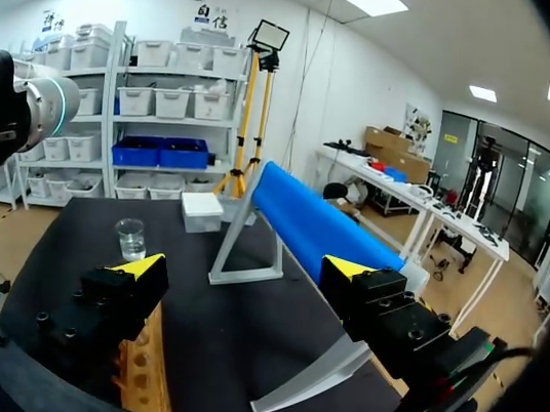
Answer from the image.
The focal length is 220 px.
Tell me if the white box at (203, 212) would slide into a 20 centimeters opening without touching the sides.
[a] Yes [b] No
a

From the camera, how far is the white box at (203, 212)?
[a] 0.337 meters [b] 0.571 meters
b

